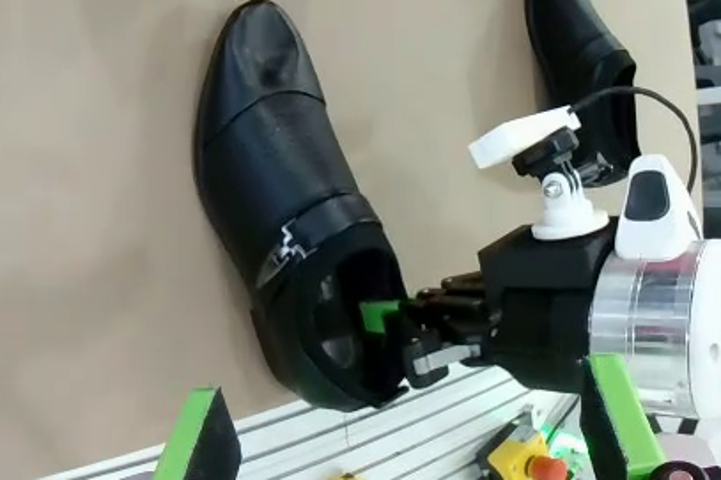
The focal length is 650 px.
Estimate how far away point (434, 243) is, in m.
0.551
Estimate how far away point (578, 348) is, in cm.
30.1
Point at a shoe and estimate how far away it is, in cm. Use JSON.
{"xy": [302, 236], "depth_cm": 37.2}
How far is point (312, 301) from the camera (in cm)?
37.6
